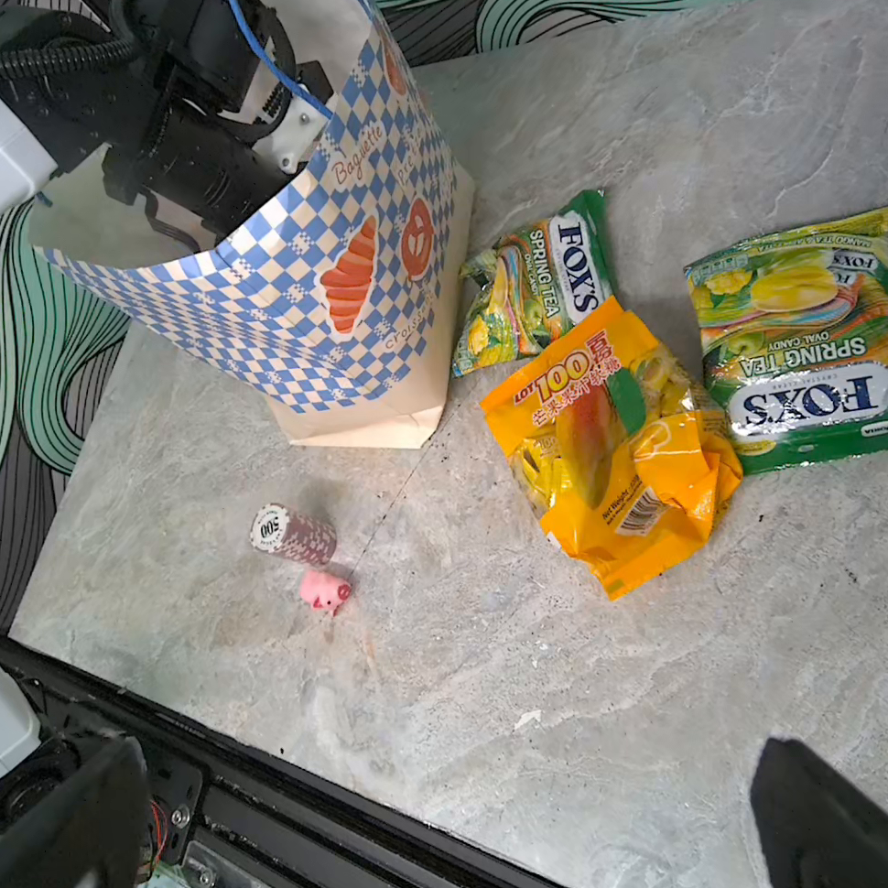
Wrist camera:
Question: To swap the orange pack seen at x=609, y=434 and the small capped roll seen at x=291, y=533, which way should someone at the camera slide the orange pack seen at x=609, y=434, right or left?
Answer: Left

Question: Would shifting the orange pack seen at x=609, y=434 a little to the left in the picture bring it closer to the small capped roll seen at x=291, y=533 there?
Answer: Yes

